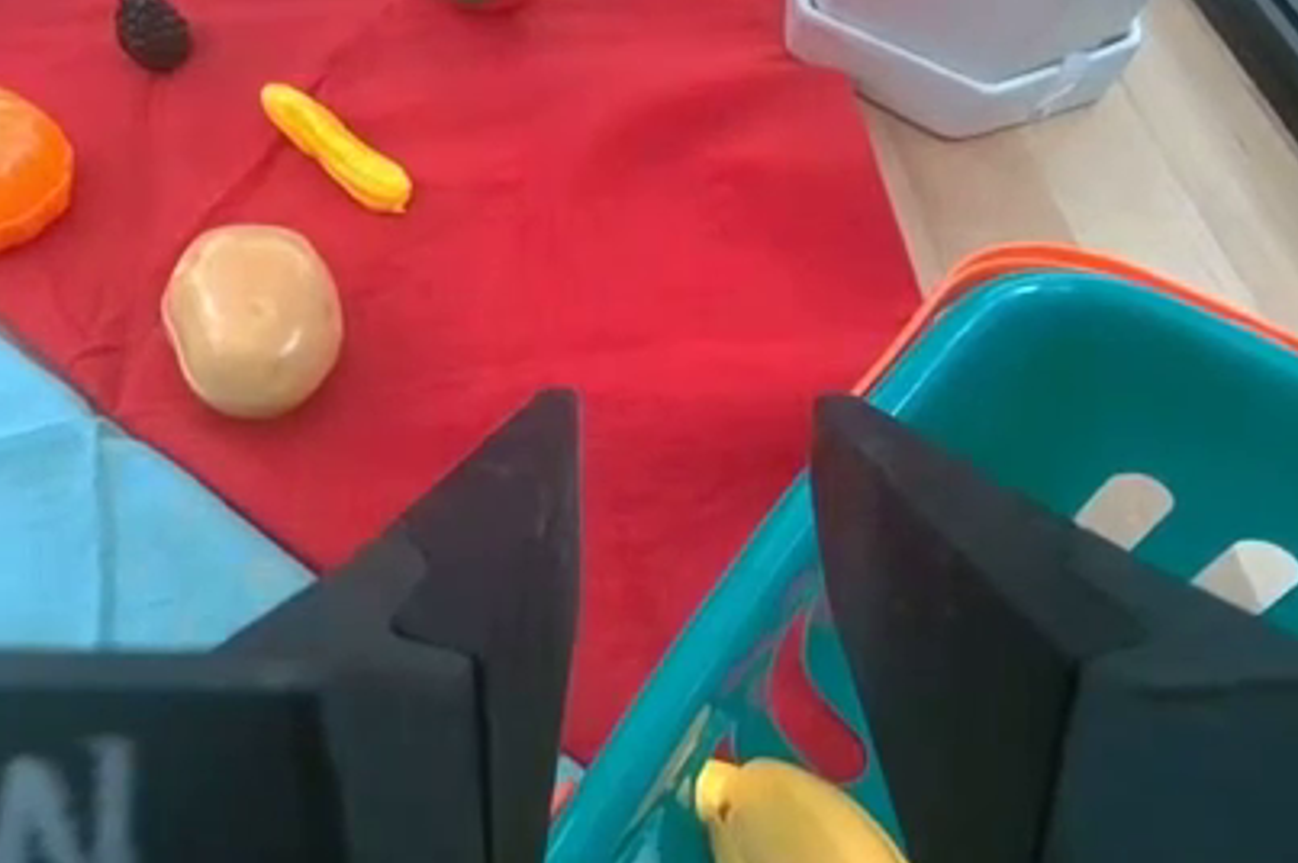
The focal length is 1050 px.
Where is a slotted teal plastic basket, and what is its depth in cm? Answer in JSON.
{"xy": [1096, 391], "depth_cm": 21.1}
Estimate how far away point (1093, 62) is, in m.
0.344
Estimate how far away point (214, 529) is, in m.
0.250
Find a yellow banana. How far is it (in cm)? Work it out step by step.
Position in the image: (784, 819)
Edge pixels: (700, 816), (871, 816)
Size in pixels = 871 - 700 = 171 px
Actual size ≈ 3.3 cm
Distance = focal length * actual size / size in pixels = 1050 * 3.3 / 171 = 20.3 cm
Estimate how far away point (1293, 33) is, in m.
0.369
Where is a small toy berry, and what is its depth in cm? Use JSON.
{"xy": [152, 33], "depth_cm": 34.2}
